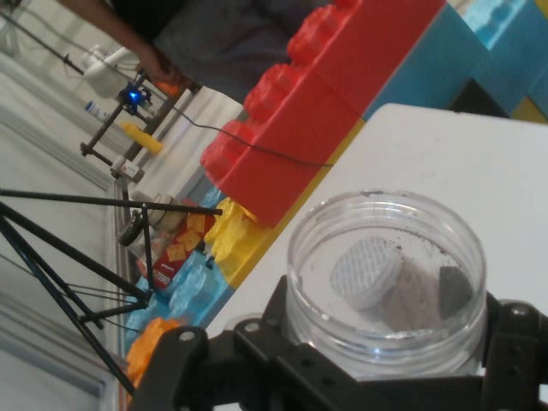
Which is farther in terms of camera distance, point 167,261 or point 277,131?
point 167,261

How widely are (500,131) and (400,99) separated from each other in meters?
0.52

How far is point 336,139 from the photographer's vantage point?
104.2 centimetres

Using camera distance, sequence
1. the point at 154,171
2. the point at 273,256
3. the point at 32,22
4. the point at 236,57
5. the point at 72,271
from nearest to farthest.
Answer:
the point at 273,256, the point at 236,57, the point at 72,271, the point at 154,171, the point at 32,22

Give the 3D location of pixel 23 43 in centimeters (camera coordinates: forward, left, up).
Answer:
(392.9, 190.2, 121.0)

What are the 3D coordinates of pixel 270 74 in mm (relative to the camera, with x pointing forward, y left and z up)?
(1047, 14, 263)

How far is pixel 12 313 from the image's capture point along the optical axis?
102.0cm

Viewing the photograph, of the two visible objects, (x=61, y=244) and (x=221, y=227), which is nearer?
(x=61, y=244)

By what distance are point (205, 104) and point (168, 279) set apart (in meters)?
0.91

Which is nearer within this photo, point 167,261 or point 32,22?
point 167,261

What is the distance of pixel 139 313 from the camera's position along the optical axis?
1199mm

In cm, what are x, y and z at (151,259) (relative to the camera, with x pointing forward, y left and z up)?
(117.7, 28.3, -12.7)

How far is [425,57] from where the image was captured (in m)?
1.06

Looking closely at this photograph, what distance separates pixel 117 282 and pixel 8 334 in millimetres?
222

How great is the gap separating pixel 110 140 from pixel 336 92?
3.09 m

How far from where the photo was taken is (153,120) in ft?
7.15

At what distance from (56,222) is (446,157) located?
1.57m

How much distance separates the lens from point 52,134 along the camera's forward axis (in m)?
2.84

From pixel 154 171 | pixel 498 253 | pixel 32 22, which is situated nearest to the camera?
pixel 498 253

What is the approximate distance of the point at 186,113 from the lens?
2.08m

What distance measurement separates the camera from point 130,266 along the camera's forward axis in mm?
1675

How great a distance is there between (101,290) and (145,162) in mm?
815

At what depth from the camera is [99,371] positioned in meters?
1.07
